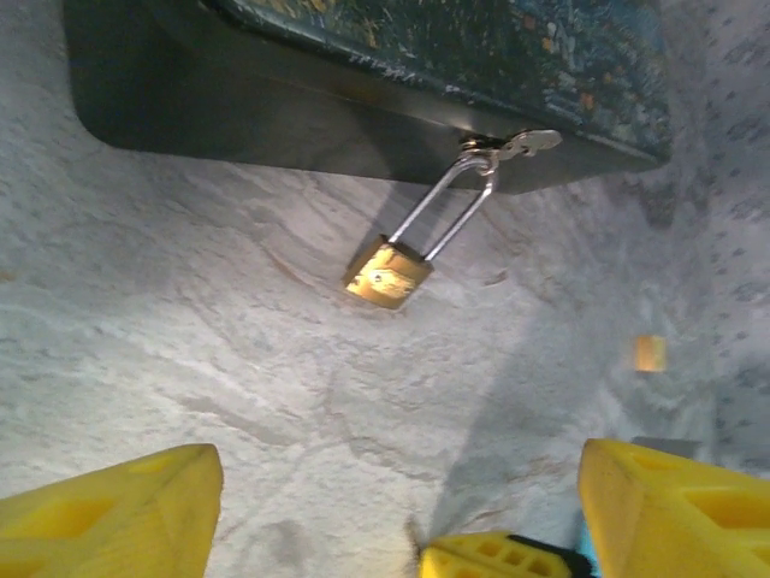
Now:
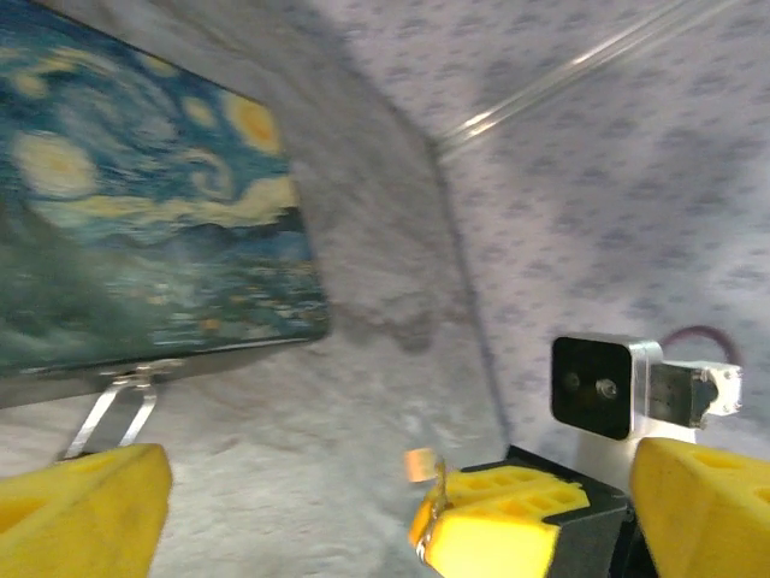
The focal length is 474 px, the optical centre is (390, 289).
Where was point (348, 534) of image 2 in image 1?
[582, 405]
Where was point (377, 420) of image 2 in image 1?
[618, 293]
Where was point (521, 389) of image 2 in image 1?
[742, 300]
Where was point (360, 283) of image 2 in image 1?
hidden
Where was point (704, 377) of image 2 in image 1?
moved
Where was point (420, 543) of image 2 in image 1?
moved
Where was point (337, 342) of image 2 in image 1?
[596, 193]
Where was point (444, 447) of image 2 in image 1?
[666, 341]
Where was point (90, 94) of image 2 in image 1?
out of view
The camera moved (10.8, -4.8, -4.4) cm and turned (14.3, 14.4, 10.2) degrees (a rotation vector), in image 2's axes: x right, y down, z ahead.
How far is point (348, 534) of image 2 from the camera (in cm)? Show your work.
Same point in image 1: (582, 405)
Lens distortion: small
With the camera's turn undone = (582, 405) rotated by (-14.3, -14.4, -10.2) degrees = (492, 500)
Parallax in x = 492 - 348 = 144 px
Pixels from centre = 492 - 390 = 102 px
Depth = (focal length * move right - pixels from centre * move ahead) / parallax = (474 * 10.8 - 102 * (-4.4)) / 144 = (5119.2 - (-448.8)) / 144 = 5568 / 144 = 38.7 cm
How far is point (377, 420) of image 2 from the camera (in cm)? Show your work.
Same point in image 1: (618, 293)
Lens distortion: small
With the camera's turn undone = (618, 293) rotated by (-14.3, -14.4, -10.2) degrees = (496, 380)
Parallax in x = 496 - 377 = 119 px
Pixels from centre = 496 - 390 = 106 px
Depth = (focal length * move right - pixels from centre * move ahead) / parallax = (474 * 10.8 - 106 * (-4.4)) / 119 = (5119.2 - (-466.4)) / 119 = 5585.6 / 119 = 46.9 cm
